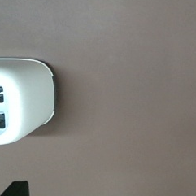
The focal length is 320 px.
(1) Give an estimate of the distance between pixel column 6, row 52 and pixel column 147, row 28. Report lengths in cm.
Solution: Approx. 29.1 cm.
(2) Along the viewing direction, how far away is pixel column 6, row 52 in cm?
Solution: Approx. 66.6 cm.
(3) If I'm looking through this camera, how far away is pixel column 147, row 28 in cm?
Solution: Approx. 60.4 cm.
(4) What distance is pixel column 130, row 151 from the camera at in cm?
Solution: Approx. 65.5 cm.
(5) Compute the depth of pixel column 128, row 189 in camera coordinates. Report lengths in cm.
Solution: Approx. 67.0 cm.
